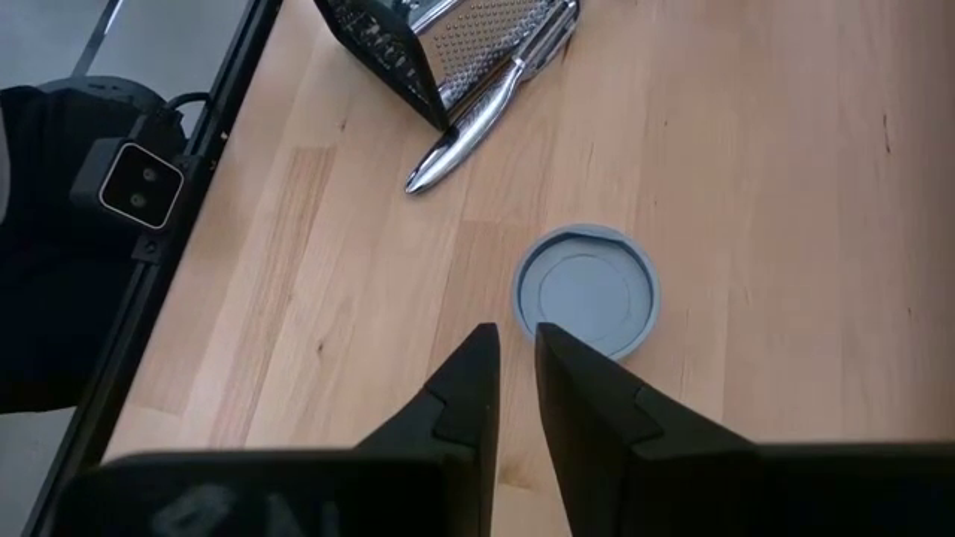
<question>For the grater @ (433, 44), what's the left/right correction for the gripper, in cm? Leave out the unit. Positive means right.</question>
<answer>-3.3</answer>
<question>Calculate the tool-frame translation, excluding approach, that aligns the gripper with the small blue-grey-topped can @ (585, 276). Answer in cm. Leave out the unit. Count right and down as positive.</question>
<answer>[+3.9, +2.6]</answer>
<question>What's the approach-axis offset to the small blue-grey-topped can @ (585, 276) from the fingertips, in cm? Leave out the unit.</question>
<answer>11.1</answer>
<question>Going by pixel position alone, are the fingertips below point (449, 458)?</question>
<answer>no</answer>
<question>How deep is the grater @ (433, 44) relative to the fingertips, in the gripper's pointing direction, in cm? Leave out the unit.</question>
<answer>17.7</answer>
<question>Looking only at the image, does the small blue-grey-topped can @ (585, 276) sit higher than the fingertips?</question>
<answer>yes</answer>
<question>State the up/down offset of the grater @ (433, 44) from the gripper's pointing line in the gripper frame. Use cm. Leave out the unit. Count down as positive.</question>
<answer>-7.6</answer>
